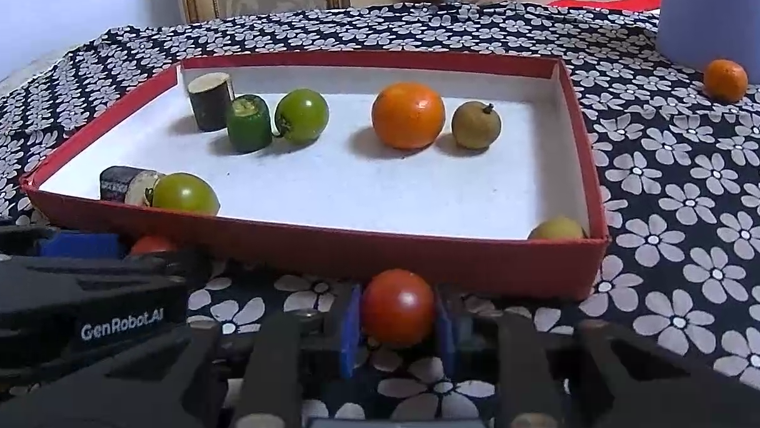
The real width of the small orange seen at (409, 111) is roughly 4.2 centimeters.
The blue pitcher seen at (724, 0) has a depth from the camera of 35.4 centimeters.
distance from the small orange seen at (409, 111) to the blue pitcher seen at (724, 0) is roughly 36.0 centimeters
